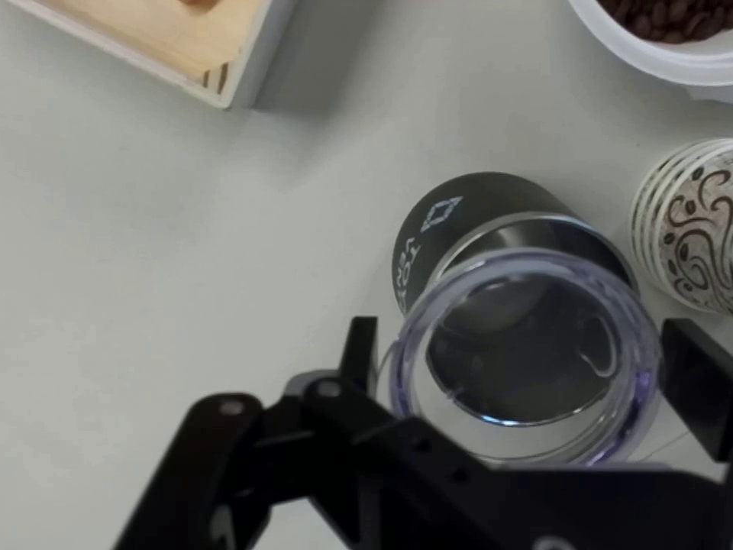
The spot at 596,421 — depth (cm)? Digits only.

18.2

How far into the scene is the spot at 37,156, counting from the camera (cm)? Digits only.

27.8

How far is the spot at 695,302 away from the spot at 113,292 (cm)? Digits only.

29.3

Determine the distance from the spot at 495,85 to the spot at 647,161. Report lengths in cm. Digits only.

9.3

Tell me the distance between the camera and the spot at 495,85. Report lengths in cm. Digits only.

27.4

Depth reading at the spot at 647,161 (cm)? Digits only.

28.8

Estimate depth: the spot at 695,302. Report lengths in cm. Digits only.

26.4

